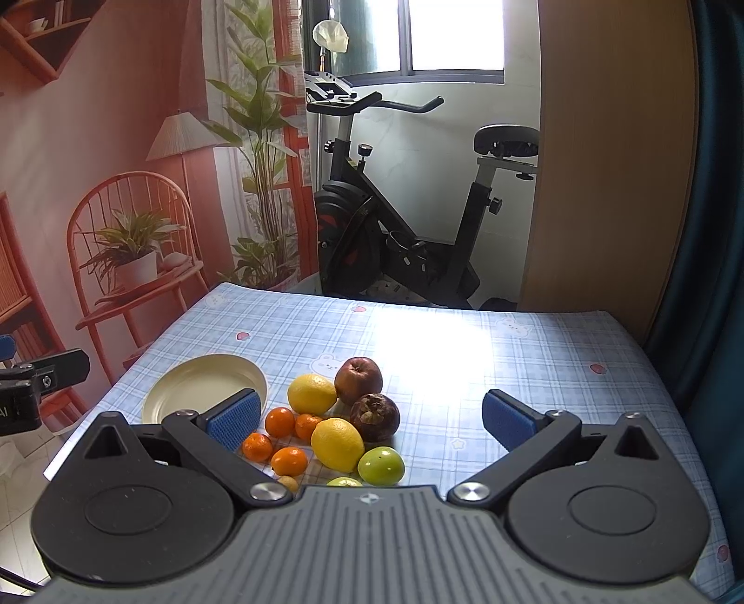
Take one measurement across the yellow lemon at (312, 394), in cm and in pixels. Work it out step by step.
True span ≈ 6.2 cm
Edges: (287, 394), (336, 394)
Span in the image = 336 − 287 = 49 px
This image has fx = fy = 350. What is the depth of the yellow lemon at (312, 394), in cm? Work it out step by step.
Distance from the camera = focal length × true span / span in the image = 350 × 6.2 / 49 = 44.3 cm
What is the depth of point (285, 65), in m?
0.978
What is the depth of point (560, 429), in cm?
7.5
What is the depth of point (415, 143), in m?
1.349
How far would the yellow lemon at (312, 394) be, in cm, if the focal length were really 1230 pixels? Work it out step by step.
Distance from the camera = focal length × true span / span in the image = 1230 × 6.2 / 49 = 155.6 cm
